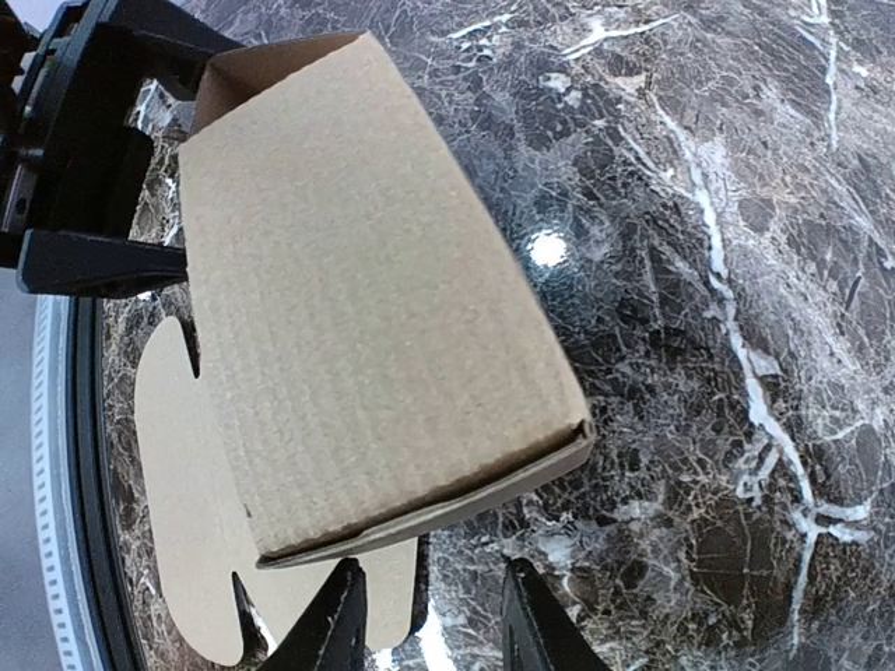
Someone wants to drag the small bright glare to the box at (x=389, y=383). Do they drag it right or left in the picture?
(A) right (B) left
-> (B) left
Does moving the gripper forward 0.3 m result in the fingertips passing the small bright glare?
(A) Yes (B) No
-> (A) Yes
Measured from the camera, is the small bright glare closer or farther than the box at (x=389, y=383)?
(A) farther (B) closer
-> (A) farther
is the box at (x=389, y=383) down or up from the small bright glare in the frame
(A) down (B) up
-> (A) down
